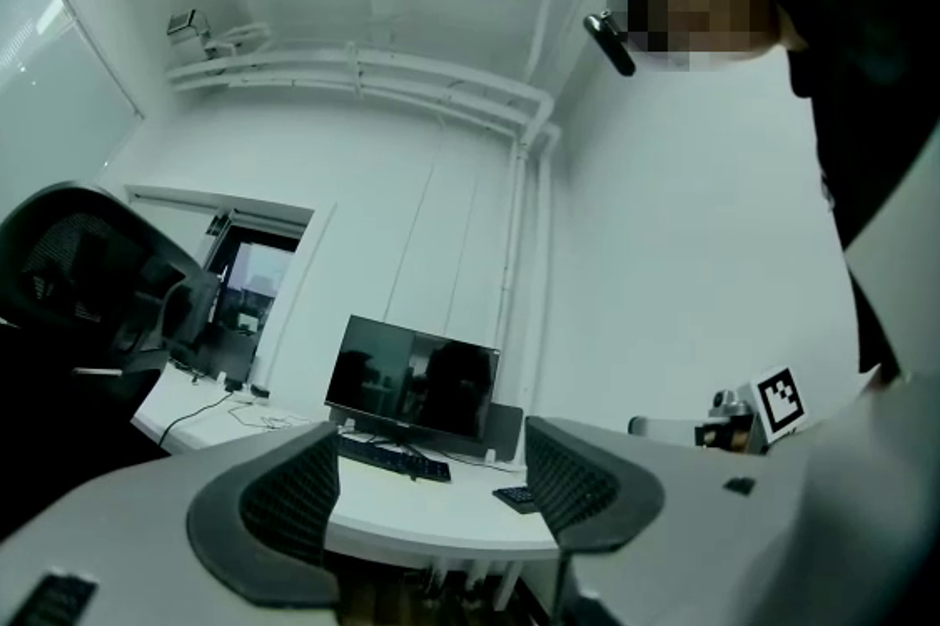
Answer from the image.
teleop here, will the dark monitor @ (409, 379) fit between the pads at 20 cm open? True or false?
false

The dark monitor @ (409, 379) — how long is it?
59.4 cm.

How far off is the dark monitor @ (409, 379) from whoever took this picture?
91.9 cm.

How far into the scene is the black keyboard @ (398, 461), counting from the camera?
Looks like 70.2 cm.

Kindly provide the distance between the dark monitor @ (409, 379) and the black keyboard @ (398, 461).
Approximately 29.9 cm.

